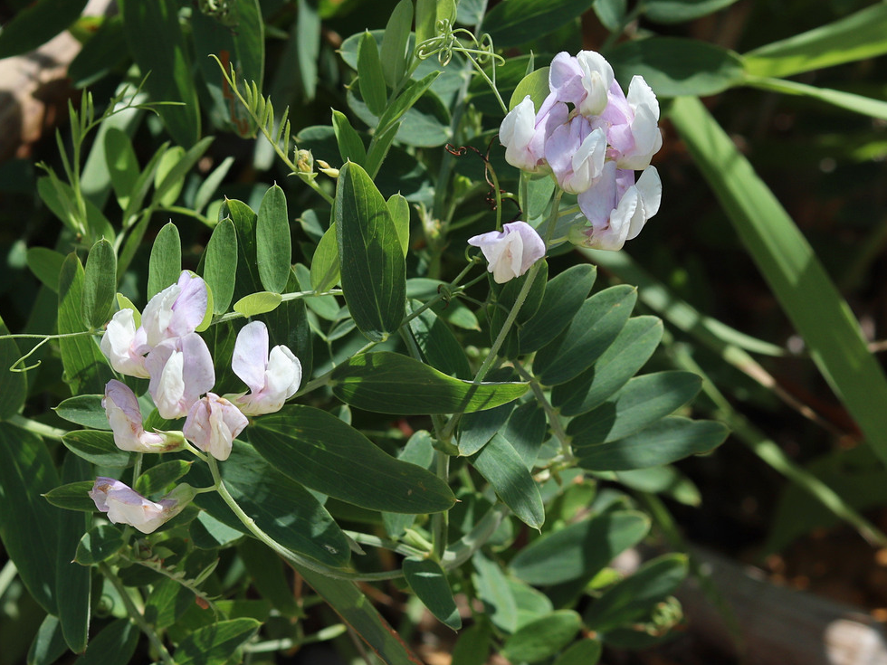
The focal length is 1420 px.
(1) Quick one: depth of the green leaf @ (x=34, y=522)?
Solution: 0.308 m.
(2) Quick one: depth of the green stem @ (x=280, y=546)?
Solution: 0.274 m.
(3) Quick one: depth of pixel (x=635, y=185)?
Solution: 0.253 m.
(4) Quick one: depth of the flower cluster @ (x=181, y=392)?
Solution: 0.241 m.
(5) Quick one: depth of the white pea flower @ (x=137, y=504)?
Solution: 0.252 m.
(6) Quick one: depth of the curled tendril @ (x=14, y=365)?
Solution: 0.305 m.
